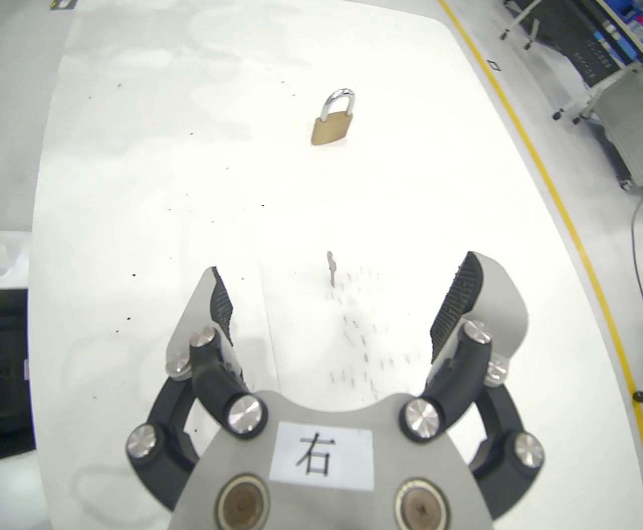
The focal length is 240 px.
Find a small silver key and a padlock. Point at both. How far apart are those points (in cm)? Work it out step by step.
Small silver key: at (331, 267), depth ≈ 22.5 cm
Padlock: at (331, 123), depth ≈ 25.3 cm
Difference in the image plane ≈ 15.0 cm
Depth difference = 25.3 - 22.5 = 2.8 cm
Total distance = sqrt(difference in the image plane^2 + depth difference^2) = sqrt(15.0^2 + 2.8^2) = 15.3 cm
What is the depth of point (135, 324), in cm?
18.3
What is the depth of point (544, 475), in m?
0.205
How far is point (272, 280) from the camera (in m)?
0.214
